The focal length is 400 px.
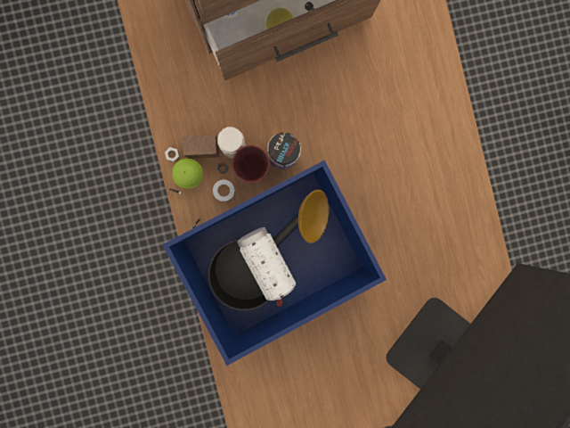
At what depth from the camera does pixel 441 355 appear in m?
1.005

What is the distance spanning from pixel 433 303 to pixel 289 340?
0.394 meters

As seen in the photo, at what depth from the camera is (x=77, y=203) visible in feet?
6.121

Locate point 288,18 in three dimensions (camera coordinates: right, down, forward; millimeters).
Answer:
(8, -476, 963)

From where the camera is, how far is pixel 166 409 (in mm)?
1890

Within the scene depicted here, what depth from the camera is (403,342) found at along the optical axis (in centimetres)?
104.5

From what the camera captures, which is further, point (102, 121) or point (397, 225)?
point (102, 121)

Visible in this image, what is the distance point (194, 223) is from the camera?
1.028 meters

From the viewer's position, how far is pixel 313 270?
104.0cm

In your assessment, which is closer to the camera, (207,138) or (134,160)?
(207,138)

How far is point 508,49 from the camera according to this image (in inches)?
77.17

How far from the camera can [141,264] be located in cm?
188.1

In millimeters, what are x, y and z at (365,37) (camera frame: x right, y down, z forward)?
(213, -468, 1046)

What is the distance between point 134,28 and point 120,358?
1.500 m

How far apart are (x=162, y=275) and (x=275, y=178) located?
108.7 cm

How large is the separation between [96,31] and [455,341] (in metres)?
1.975

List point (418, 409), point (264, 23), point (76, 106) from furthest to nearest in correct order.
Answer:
point (76, 106) > point (264, 23) > point (418, 409)

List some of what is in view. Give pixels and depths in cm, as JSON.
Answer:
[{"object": "bowl", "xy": [313, 216], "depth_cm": 91.5}, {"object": "jar", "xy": [231, 141], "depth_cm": 92.9}, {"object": "cup", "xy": [250, 163], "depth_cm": 103.0}]
